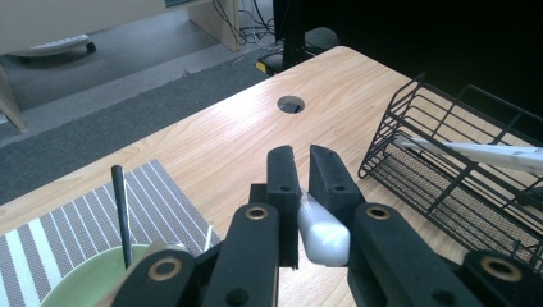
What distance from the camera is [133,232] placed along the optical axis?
0.329 m

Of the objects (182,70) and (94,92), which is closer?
(94,92)

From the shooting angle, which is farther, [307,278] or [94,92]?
[94,92]

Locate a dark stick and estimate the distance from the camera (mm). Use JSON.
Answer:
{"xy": [121, 212], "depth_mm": 249}

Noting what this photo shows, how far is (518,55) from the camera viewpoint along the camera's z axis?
40.43 inches

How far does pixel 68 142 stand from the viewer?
1197mm

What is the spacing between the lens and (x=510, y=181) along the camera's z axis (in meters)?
0.408

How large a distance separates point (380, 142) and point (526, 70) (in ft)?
3.565

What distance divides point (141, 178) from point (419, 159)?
0.401 metres

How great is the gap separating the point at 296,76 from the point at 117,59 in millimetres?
1514

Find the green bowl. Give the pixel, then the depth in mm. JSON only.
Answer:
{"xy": [96, 283], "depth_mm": 247}

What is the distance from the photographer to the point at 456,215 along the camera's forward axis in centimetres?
36.0

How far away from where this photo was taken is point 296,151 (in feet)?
1.394

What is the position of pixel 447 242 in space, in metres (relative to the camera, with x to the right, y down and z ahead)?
(0.214, 0.109, 0.336)

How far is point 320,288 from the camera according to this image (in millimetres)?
296

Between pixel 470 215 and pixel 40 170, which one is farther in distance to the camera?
pixel 40 170

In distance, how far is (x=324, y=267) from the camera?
311 mm

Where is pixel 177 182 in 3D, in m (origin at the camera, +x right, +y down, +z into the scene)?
(-0.129, 0.039, 0.379)

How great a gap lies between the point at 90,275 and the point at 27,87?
170.0cm
